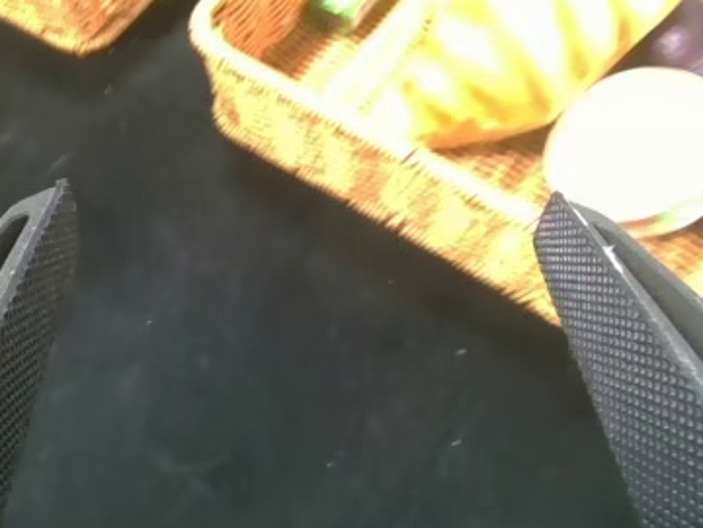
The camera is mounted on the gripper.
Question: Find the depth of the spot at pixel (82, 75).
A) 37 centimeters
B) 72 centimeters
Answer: A)

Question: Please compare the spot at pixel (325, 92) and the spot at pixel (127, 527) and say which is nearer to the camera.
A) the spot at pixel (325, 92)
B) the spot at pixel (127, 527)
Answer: B)

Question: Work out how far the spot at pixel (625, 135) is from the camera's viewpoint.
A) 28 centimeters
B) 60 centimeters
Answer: A)

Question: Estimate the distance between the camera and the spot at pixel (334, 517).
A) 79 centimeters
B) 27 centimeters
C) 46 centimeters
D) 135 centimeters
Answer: B)

